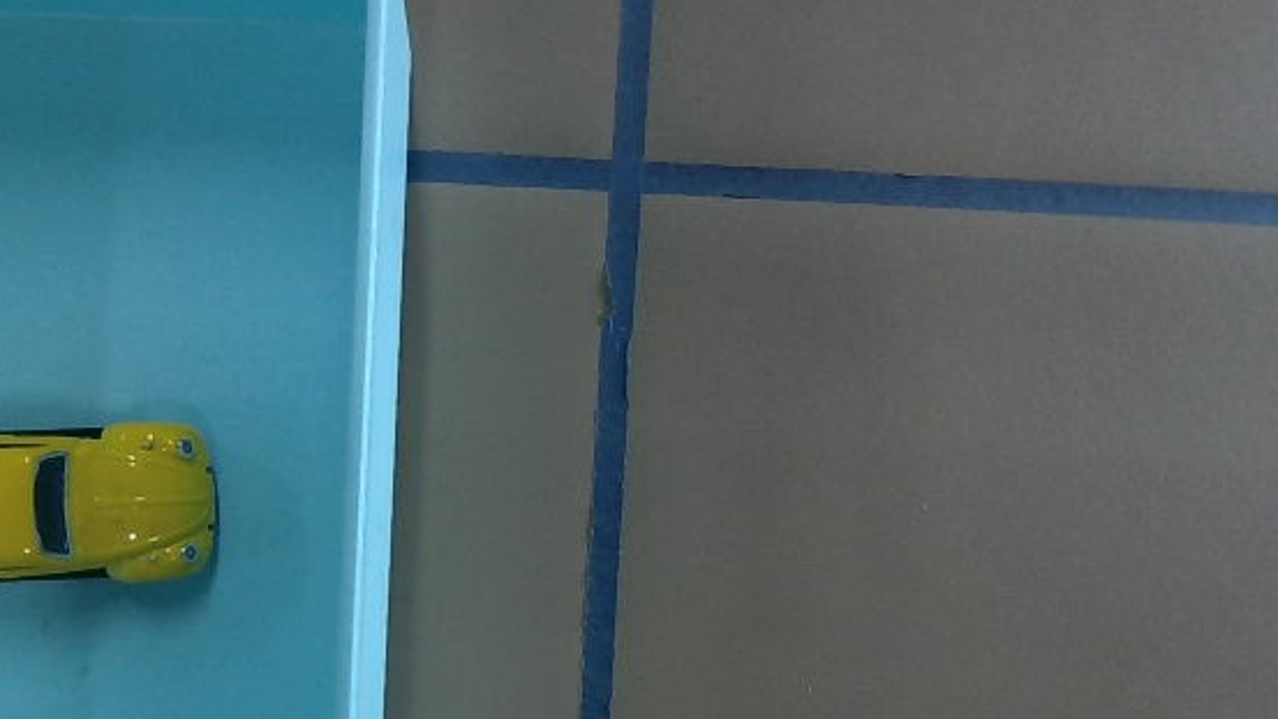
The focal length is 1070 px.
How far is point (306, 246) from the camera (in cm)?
34.3
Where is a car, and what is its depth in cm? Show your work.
Location: (68, 500)
Edges: (33, 430), (36, 578)
Apparent span = √((36 − 33)² + (578 − 430)²) = 148 px
True span ≈ 4.5 cm
Depth = focal length × true span ÷ apparent span = 1070 × 4.5 ÷ 148 = 32.5 cm
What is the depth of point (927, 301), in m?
0.344
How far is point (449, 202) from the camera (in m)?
0.344
